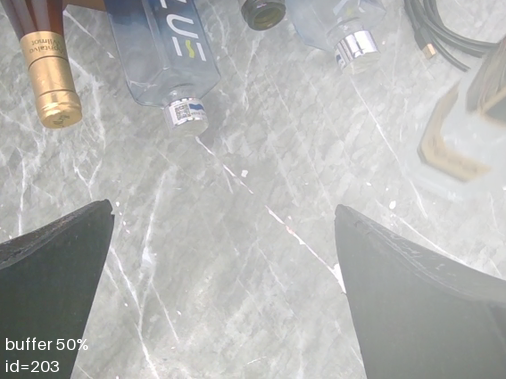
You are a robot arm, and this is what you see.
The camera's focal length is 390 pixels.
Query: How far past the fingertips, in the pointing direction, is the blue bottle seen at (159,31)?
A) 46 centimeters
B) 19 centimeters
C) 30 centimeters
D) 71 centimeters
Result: B
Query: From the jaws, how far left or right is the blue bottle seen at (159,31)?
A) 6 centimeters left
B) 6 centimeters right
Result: A
